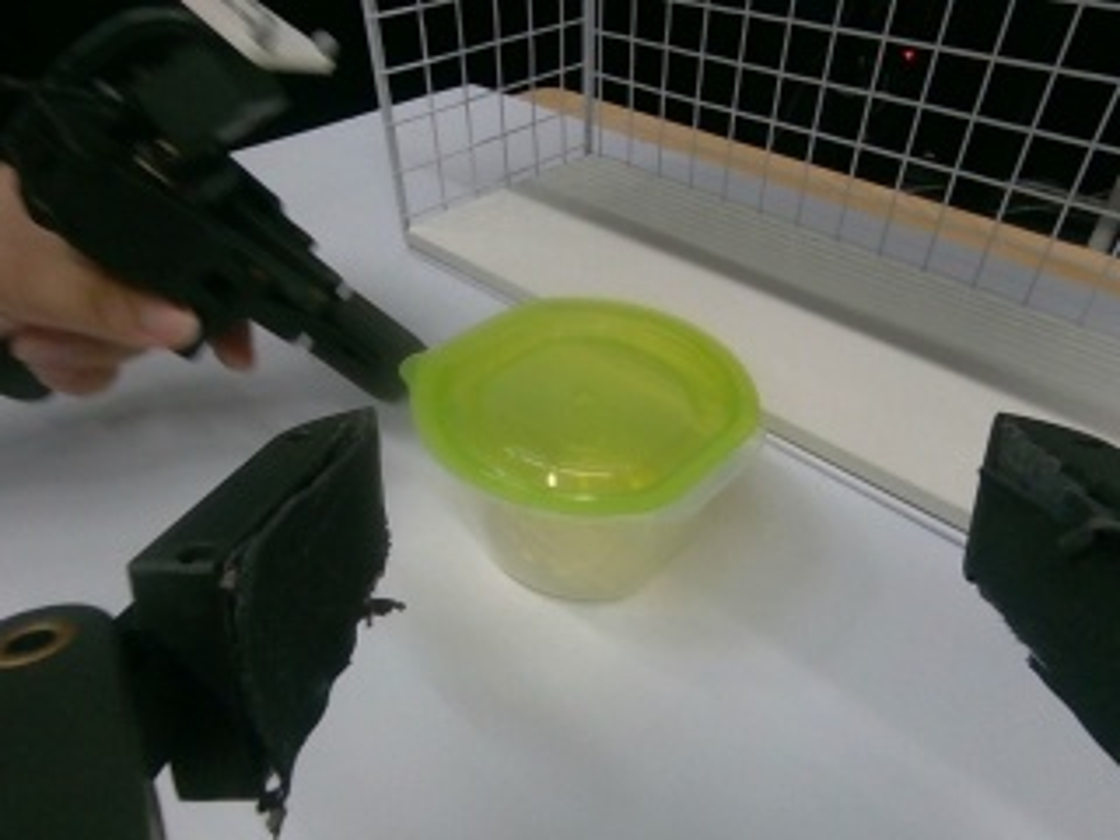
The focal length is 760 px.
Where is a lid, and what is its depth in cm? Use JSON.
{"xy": [582, 404], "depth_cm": 24.4}
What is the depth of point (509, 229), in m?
0.43
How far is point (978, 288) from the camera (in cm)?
38.3
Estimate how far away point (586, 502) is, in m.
0.20
